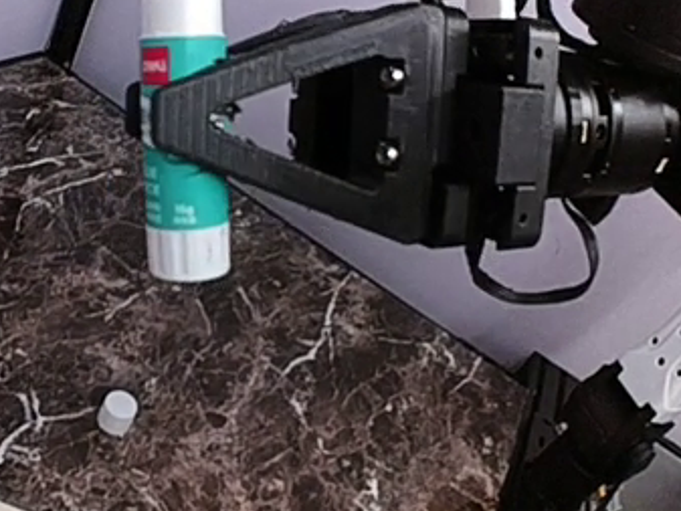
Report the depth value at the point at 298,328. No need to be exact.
Roughly 64 centimetres
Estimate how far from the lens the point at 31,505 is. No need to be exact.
Roughly 38 centimetres
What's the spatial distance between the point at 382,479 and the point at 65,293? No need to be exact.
Roughly 30 centimetres
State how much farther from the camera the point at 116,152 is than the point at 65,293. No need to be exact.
Roughly 19 centimetres
